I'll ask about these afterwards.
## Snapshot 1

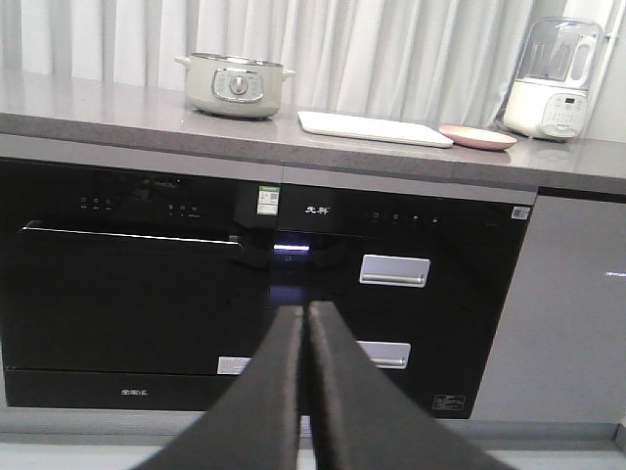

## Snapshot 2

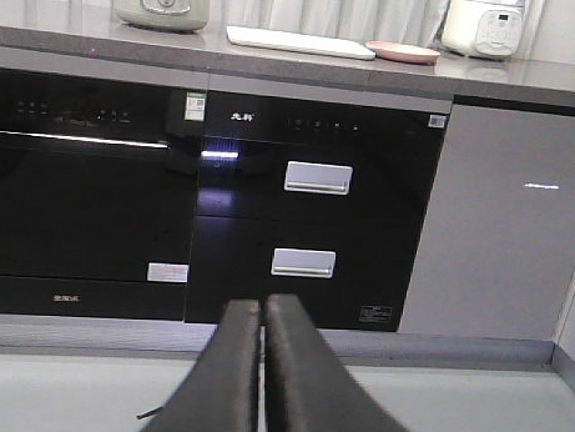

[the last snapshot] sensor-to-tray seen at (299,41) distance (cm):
162.4
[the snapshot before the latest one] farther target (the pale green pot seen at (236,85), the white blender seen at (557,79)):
white blender
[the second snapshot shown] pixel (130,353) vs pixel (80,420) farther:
pixel (130,353)
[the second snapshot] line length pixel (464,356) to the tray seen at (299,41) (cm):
99.9
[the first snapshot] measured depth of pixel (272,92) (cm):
118.3
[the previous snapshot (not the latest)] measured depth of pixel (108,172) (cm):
98.9
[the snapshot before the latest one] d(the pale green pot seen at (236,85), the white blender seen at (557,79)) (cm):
103.2
